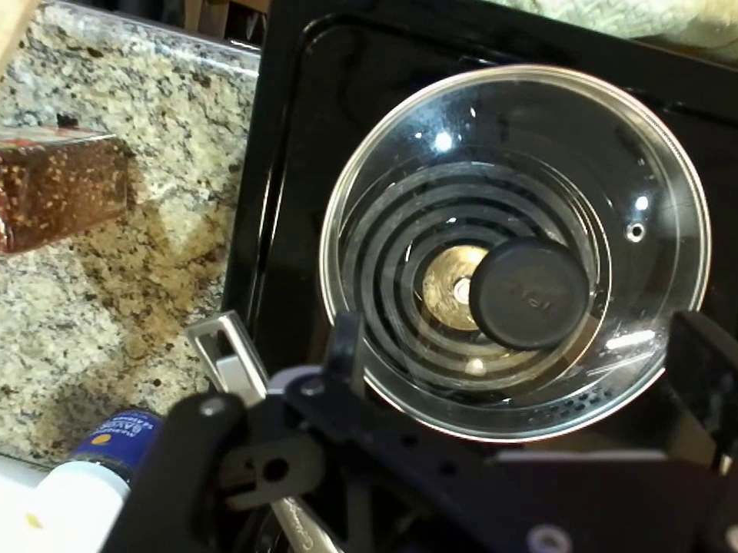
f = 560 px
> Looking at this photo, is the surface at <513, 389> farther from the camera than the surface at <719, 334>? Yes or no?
yes
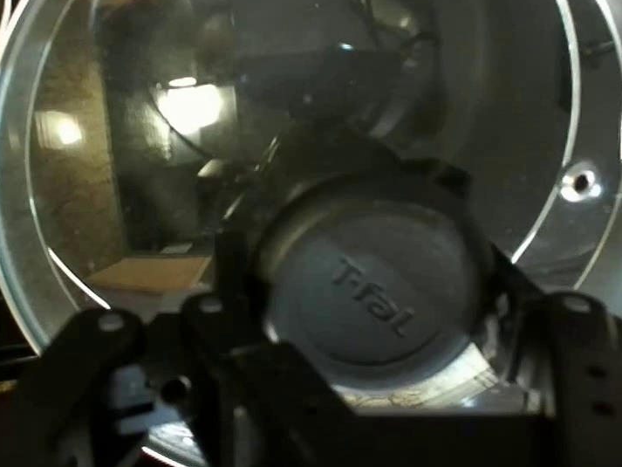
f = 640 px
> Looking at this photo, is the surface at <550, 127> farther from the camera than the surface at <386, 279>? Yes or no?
yes
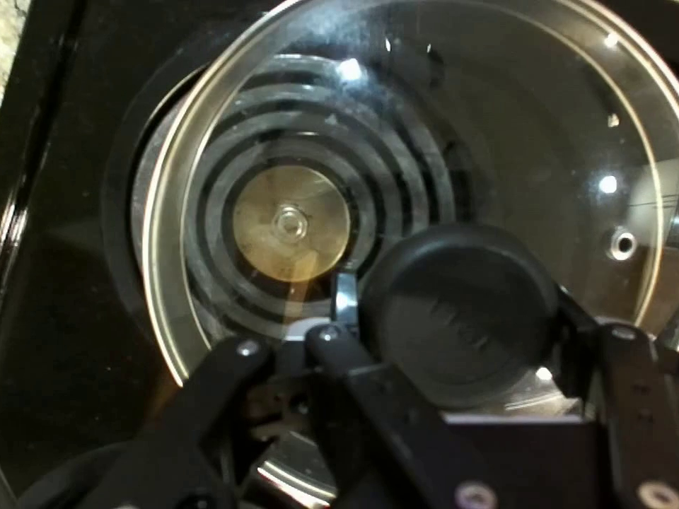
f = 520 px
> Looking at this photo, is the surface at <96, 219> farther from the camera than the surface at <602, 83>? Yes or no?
yes
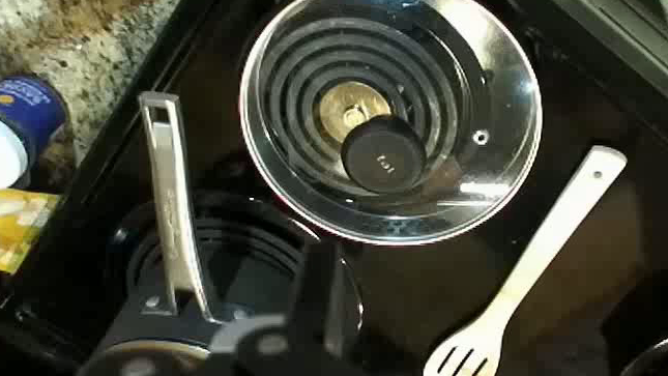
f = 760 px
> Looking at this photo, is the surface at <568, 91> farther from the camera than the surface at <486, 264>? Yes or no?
no
